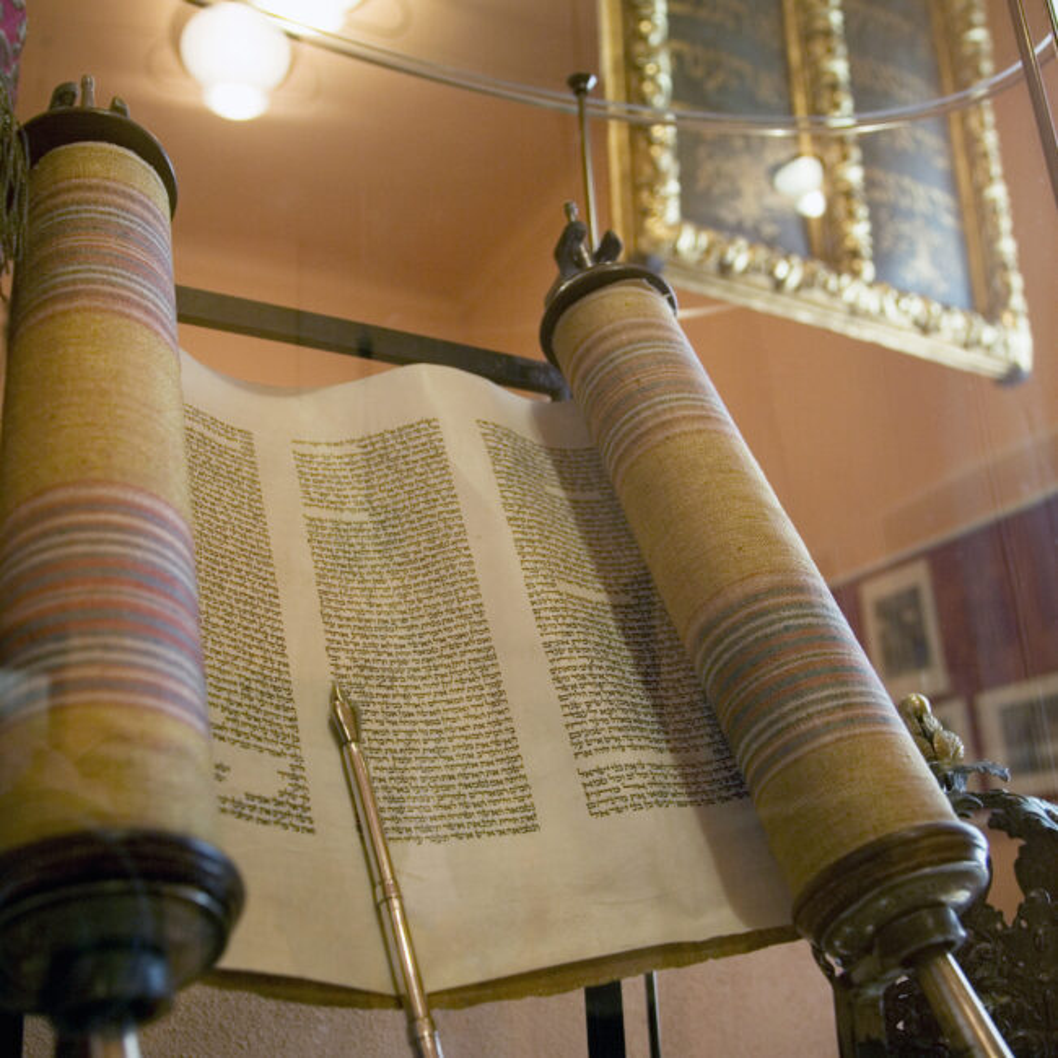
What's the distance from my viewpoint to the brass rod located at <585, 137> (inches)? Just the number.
81.6
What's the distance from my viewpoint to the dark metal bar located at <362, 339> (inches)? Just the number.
69.5
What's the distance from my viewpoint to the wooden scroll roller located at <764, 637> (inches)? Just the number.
52.8
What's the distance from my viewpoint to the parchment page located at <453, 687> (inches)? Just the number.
55.7
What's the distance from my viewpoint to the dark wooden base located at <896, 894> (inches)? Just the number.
48.0
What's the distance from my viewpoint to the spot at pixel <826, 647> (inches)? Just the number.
52.6
